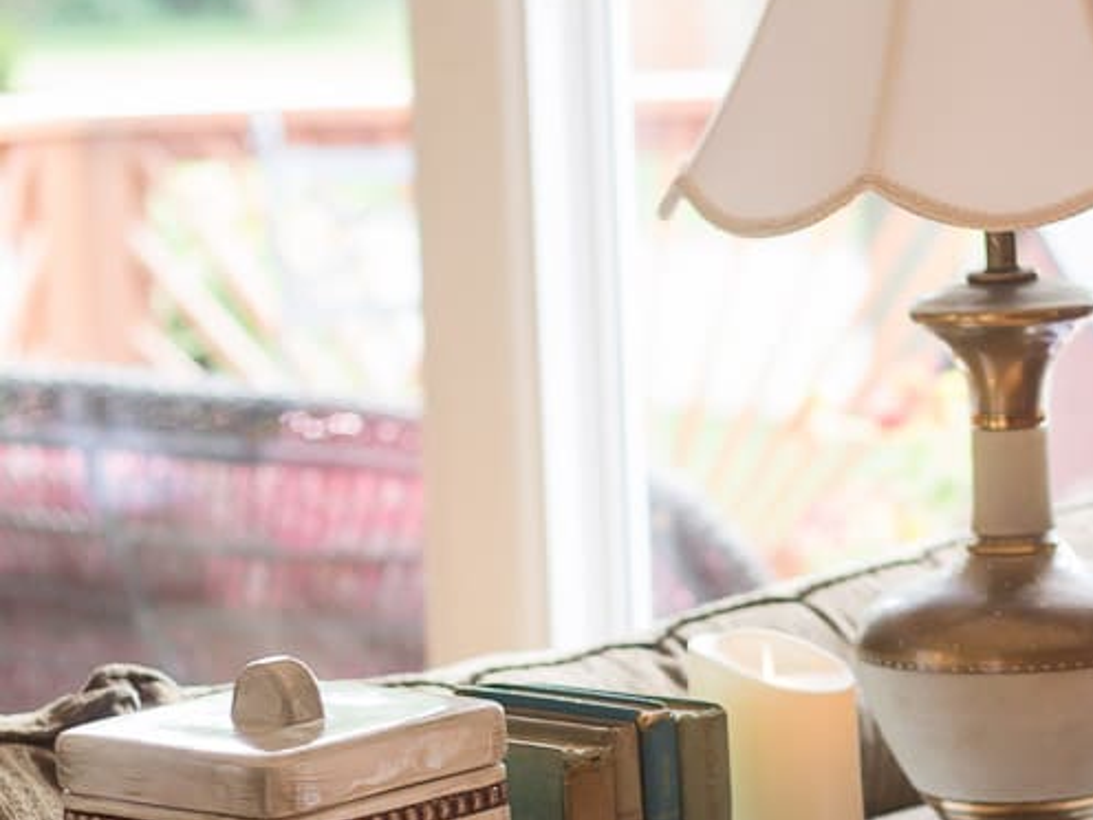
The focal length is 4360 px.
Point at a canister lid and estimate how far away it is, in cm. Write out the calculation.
Location: (283, 746)
Endpoints: (58, 763), (503, 728)
Size in the image = √((503 - 58)² + (763 - 728)²) = 446 px
True size ≈ 21.0 cm
Distance = focal length · true size / size in the image = 4360 · 21.0 / 446 = 205.3 cm
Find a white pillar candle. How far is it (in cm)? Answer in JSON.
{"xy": [790, 781], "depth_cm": 228.4}
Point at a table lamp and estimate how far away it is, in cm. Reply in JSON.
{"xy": [1005, 117], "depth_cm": 224.6}
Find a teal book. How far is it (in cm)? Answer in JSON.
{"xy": [655, 805], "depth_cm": 219.6}
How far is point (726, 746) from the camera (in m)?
2.219
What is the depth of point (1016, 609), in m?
2.307
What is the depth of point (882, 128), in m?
2.253
